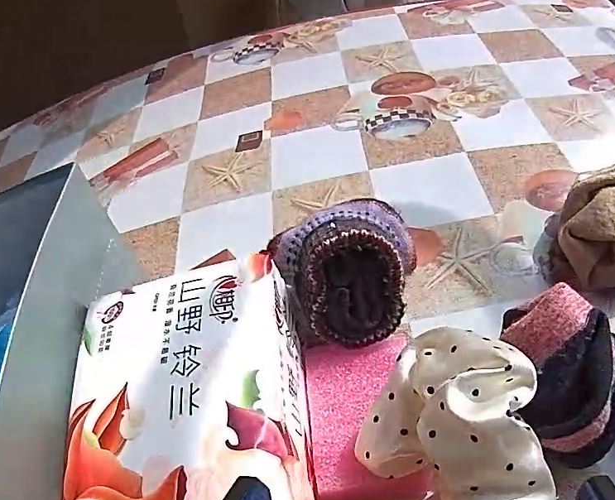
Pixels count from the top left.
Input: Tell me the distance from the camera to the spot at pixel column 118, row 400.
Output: 17.7 cm
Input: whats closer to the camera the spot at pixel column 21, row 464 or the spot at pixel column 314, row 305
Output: The spot at pixel column 21, row 464
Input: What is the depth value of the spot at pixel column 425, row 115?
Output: 36.7 cm
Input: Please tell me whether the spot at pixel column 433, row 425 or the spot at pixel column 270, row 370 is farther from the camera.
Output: The spot at pixel column 270, row 370
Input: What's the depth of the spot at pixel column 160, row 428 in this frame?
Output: 16.4 cm
